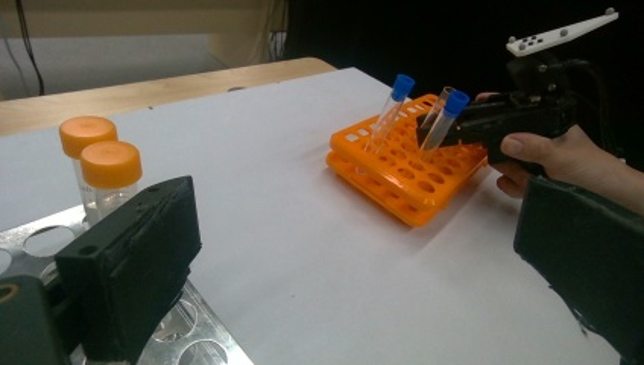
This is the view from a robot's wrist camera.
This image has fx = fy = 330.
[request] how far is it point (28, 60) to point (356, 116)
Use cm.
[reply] 139.4 centimeters
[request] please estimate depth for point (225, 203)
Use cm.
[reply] 29.8 centimeters
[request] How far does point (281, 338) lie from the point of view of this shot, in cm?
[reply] 21.7 centimeters
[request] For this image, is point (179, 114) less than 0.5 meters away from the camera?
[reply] Yes
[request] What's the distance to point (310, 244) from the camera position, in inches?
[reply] 11.2 inches
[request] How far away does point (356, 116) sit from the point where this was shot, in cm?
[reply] 48.9 centimeters
